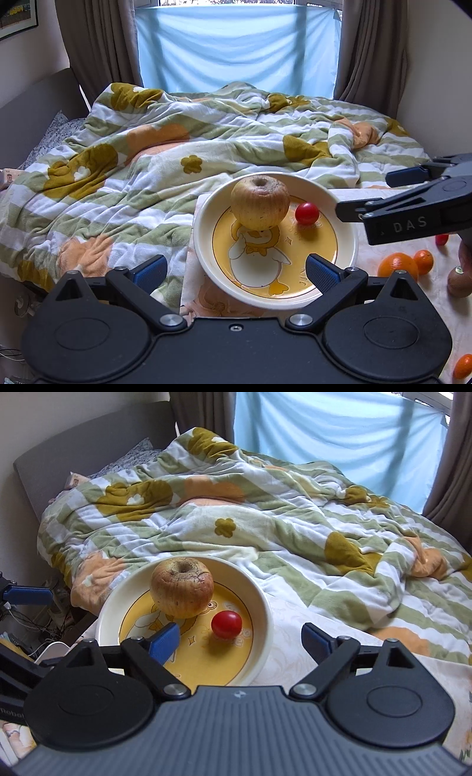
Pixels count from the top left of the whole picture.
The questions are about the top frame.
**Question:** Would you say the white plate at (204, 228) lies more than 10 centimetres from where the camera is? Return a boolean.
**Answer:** true

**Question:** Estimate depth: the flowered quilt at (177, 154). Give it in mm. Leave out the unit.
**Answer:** 648

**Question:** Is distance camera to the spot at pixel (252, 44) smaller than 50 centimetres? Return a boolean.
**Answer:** false

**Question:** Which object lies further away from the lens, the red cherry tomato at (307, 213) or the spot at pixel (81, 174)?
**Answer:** spot at pixel (81, 174)

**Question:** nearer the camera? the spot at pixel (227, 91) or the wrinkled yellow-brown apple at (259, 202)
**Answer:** wrinkled yellow-brown apple at (259, 202)

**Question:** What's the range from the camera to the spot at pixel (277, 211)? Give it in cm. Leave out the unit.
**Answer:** 24.1

